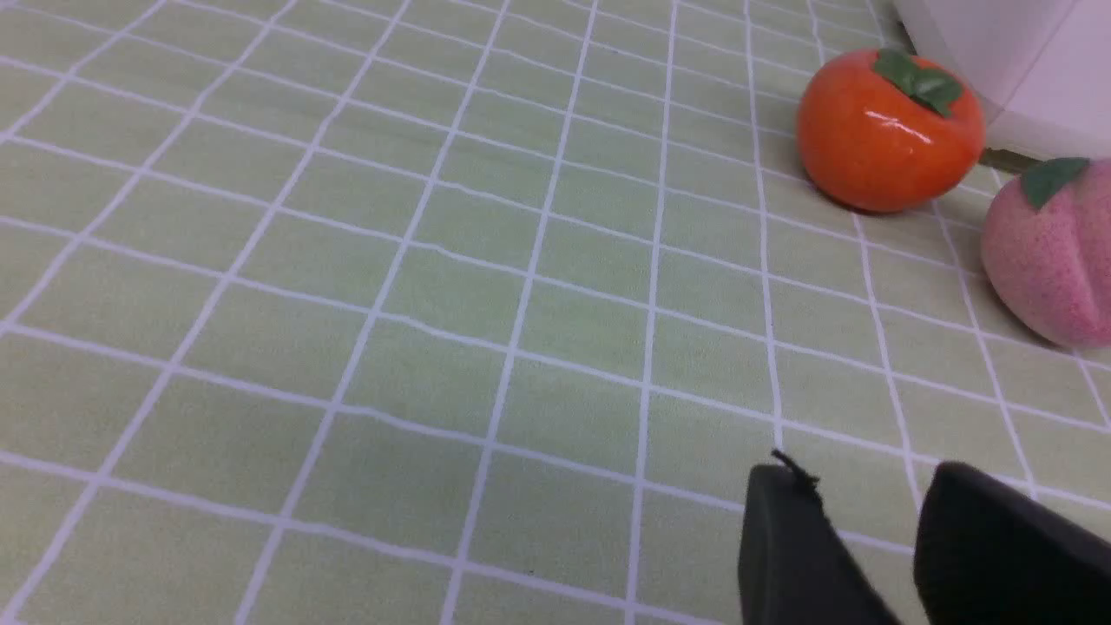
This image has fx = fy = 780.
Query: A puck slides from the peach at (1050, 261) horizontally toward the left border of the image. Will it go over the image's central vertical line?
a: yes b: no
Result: a
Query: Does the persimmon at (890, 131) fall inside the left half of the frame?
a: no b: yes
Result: a
